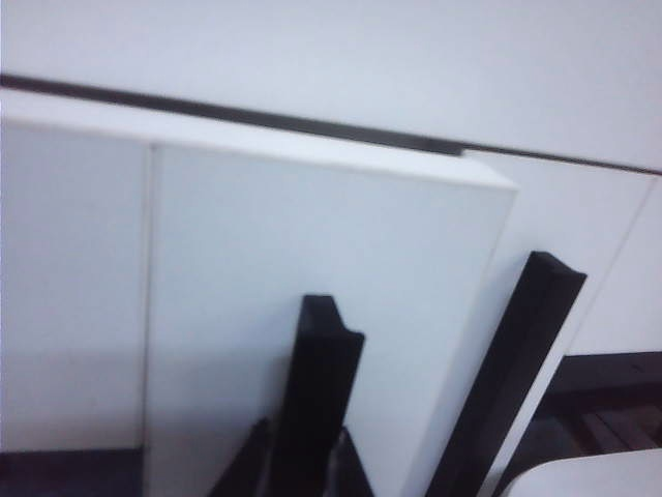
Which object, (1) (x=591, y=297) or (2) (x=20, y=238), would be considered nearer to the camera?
(2) (x=20, y=238)

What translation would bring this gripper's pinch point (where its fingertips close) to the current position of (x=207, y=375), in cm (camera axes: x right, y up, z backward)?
(-1.9, 1.1, -0.4)

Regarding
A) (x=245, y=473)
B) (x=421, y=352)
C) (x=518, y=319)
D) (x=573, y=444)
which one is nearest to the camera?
(x=245, y=473)

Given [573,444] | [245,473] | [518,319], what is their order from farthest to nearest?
[573,444]
[518,319]
[245,473]

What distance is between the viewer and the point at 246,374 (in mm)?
100

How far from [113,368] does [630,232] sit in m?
0.16

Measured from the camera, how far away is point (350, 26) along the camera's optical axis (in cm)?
10.3

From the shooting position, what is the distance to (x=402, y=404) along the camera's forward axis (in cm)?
11.6

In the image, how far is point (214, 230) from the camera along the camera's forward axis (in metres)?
0.09

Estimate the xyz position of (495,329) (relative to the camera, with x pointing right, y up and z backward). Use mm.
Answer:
(51, -26, -155)

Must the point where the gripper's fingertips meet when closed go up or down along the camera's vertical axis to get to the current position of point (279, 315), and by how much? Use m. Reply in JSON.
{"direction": "up", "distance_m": 0.024}

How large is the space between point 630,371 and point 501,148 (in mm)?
136

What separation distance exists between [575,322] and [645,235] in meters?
0.04

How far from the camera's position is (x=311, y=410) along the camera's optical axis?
8.8 cm

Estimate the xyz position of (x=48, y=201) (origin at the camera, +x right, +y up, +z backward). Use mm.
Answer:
(-49, 8, -79)

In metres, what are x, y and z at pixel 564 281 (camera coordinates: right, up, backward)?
(0.064, -0.009, -0.134)

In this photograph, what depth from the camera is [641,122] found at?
138 mm

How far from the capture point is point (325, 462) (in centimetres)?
9.3

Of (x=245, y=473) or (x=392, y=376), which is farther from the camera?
(x=392, y=376)

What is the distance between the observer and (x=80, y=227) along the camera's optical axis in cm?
8.3

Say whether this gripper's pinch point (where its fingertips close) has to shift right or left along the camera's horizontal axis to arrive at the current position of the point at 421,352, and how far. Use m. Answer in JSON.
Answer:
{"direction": "right", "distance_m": 0.028}

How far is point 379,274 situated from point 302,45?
5.2cm

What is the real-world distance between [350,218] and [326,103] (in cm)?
3.4

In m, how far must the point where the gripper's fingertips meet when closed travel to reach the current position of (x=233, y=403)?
0.02

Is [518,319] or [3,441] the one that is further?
[518,319]

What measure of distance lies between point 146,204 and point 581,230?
131mm

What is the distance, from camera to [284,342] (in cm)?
9.9
